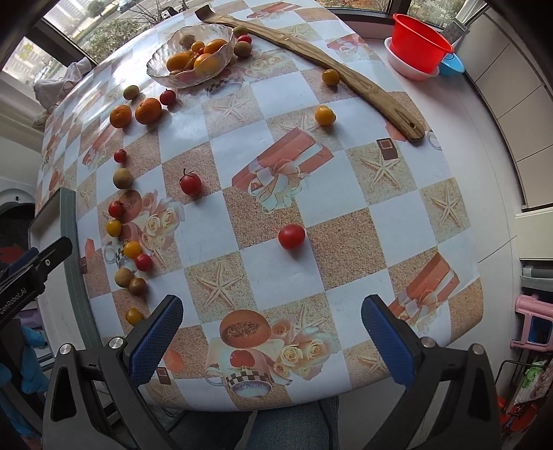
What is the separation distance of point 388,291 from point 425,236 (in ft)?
0.233

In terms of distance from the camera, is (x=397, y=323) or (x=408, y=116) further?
(x=408, y=116)

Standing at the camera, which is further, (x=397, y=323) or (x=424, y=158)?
(x=424, y=158)

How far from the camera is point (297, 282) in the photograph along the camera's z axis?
0.196 metres

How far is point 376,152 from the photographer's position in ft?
0.633

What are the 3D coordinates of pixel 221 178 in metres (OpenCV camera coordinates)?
(-0.052, -0.060, 0.211)

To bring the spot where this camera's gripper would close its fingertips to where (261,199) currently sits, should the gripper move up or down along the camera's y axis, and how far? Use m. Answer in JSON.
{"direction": "up", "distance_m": 0.072}

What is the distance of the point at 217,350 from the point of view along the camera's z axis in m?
0.199

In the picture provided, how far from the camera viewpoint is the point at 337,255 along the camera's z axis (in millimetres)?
193

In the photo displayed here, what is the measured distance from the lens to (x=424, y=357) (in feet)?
0.172

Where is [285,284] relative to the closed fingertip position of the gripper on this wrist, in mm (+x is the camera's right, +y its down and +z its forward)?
(12, 9, 68)

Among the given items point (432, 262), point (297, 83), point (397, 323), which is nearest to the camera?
point (397, 323)

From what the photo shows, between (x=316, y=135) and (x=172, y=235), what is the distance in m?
0.187

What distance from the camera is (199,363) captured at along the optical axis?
19.9cm

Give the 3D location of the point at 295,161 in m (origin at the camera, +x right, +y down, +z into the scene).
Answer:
(0.024, -0.075, 0.203)

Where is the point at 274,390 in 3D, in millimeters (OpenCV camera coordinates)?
(3, 163, 183)

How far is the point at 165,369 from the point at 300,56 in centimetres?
44.6

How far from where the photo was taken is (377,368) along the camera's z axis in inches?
6.75

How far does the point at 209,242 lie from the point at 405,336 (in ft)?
0.616

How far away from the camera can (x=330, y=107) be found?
20.2 cm

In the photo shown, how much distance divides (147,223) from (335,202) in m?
0.209

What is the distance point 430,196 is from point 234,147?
8.66 inches

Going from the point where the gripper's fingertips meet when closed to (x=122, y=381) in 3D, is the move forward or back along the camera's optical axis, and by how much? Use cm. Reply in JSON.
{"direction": "back", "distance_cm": 8.7}

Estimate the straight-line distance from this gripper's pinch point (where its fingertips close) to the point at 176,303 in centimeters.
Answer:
5.9

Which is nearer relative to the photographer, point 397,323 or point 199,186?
point 397,323

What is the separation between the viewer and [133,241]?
0.690 feet

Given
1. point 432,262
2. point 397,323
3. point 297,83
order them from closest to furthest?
point 397,323
point 432,262
point 297,83
